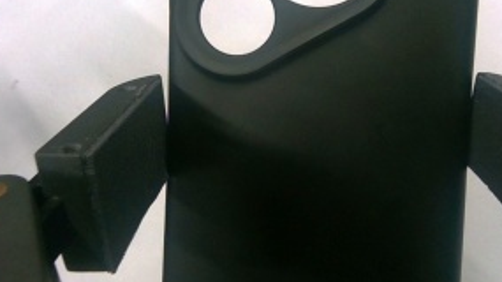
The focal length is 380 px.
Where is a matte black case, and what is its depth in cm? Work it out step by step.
Pixel: (319, 122)
Edge pixels: (169, 100), (469, 106)
Span in the image = √((469 − 169)² + (106 − 100)²) = 300 px
True span ≈ 6.7 cm
Distance from the camera = focal length × true span / span in the image = 380 × 6.7 / 300 = 8.5 cm
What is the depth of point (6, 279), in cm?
4.6
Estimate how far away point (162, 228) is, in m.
0.194
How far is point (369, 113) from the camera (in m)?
0.082
